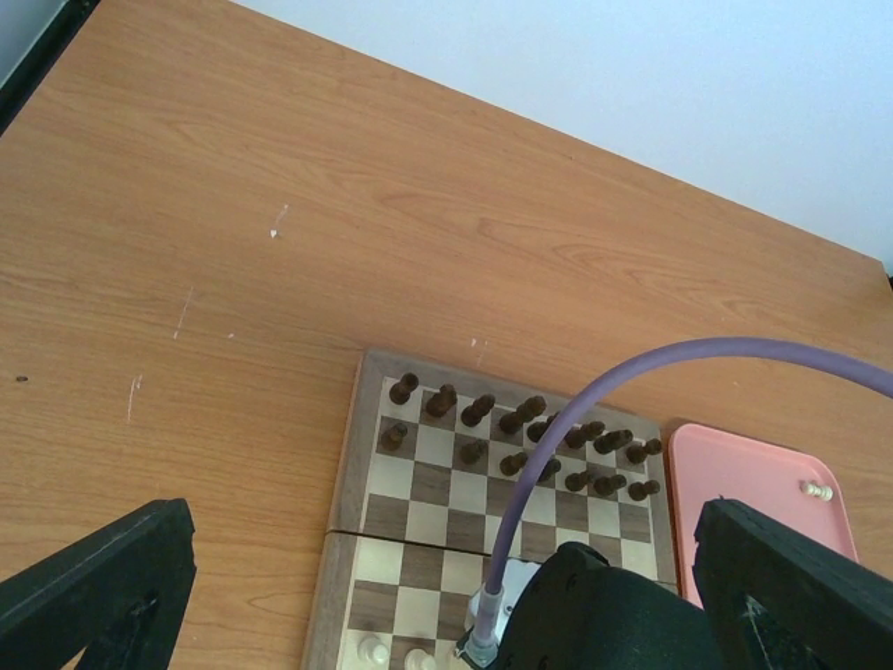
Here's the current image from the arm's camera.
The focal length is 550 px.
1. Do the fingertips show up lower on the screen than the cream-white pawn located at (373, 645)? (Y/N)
N
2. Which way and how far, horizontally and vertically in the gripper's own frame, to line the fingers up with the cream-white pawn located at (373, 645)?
4.5 cm left, then 25.0 cm down
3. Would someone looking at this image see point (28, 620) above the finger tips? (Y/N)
N
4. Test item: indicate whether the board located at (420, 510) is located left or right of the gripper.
left
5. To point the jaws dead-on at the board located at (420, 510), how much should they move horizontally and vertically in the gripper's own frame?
1.7 cm left, then 21.1 cm down
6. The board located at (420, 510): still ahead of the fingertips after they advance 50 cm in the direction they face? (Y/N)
N
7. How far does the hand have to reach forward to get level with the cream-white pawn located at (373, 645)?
around 15.7 cm
